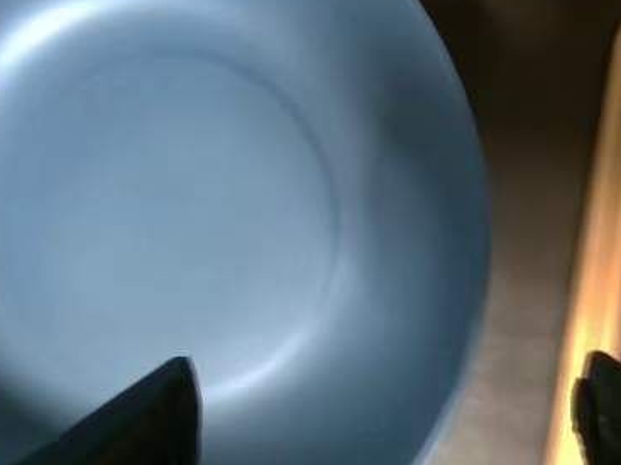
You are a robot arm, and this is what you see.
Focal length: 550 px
> Tell me how much more distant pixel (252, 185) is than pixel (454, 78). Report lengths in centimeters.
It's 6.0 cm deeper.
> How much distance separates the camera from pixel (281, 21)? Report lengths in centimeters.
The camera is 16.7 cm from pixel (281, 21).
> In this picture, how far from the camera is pixel (383, 318)? Report lengths in centimeters.
About 16.5 cm.
> How far into the scene is pixel (175, 455), counting from the camera? Report lengths in centimeters.
About 8.8 cm.
> Is pixel (271, 120) less than 10 cm away from where the picture was taken?
No.
